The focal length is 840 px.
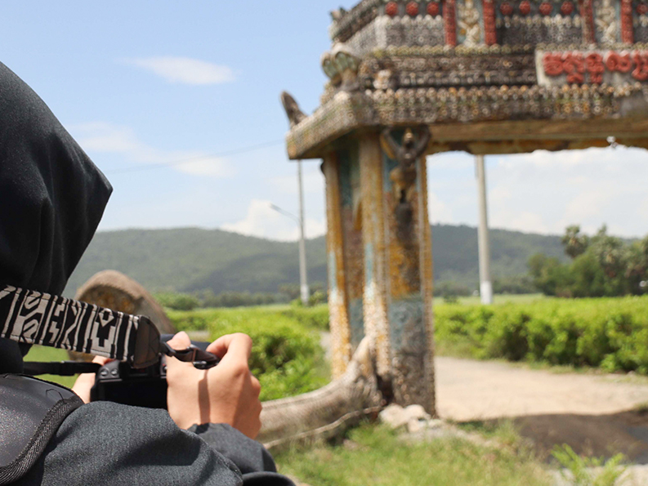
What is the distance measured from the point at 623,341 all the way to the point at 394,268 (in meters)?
8.19

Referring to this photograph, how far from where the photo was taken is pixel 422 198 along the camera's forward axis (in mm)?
9014

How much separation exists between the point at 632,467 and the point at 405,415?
228 centimetres

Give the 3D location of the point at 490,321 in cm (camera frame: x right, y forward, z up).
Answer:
(390, 2016, -182)

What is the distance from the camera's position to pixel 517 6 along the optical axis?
9145 mm

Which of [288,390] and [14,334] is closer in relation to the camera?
[14,334]

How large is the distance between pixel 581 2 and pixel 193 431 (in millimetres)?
8773

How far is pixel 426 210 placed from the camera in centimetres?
904

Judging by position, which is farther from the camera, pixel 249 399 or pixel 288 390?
pixel 288 390

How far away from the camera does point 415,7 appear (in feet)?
29.2

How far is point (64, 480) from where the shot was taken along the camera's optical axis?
3.41ft

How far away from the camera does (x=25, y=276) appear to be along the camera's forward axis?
127 centimetres

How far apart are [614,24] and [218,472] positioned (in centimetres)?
908

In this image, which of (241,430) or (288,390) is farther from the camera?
(288,390)

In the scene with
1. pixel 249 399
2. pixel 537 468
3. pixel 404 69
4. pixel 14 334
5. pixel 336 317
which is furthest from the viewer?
pixel 336 317

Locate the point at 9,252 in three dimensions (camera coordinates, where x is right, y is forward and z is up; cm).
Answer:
(-45, 121, -1)

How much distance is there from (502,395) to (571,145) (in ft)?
14.9

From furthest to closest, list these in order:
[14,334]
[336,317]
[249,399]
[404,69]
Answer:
[336,317]
[404,69]
[249,399]
[14,334]

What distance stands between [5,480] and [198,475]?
0.28m

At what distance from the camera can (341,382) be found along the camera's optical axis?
8.58 metres

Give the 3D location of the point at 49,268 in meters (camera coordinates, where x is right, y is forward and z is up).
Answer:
(-0.43, 1.31, -0.04)

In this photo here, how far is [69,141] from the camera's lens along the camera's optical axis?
52.1 inches

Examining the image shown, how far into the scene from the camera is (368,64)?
8.71m
